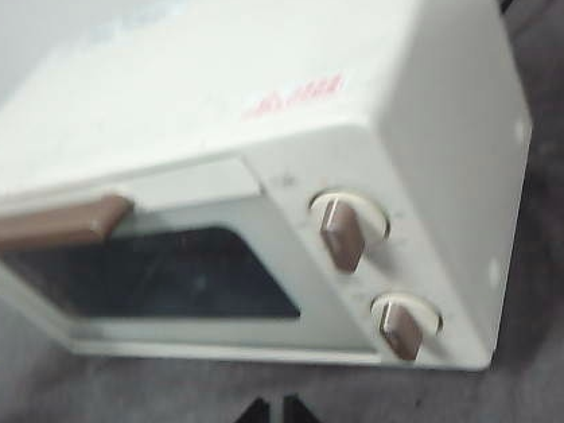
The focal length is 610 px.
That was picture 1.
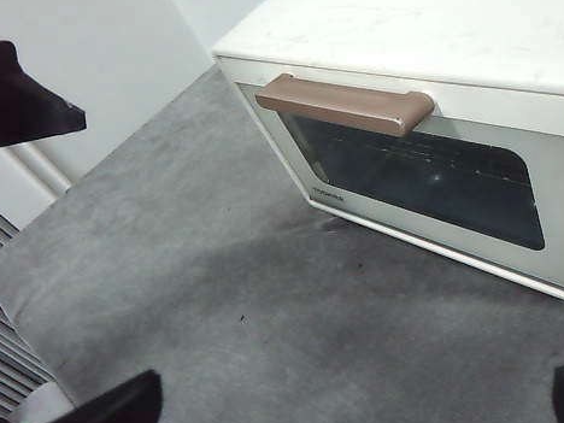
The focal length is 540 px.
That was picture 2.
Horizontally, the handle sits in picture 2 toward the right.
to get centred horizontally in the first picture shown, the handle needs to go right.
